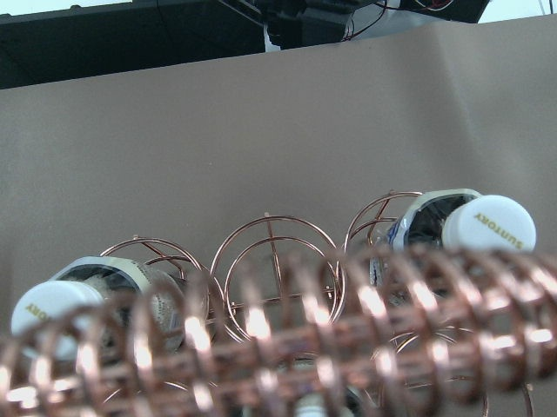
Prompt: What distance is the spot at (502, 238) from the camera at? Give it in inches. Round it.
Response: Around 6 in.

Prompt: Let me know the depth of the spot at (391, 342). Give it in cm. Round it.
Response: Around 11 cm.

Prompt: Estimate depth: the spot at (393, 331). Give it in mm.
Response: Around 108 mm.

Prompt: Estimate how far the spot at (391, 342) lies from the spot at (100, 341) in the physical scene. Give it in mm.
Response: Around 104 mm.

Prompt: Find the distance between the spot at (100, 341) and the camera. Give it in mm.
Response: Around 148 mm.

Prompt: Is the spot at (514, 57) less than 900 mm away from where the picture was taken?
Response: Yes.

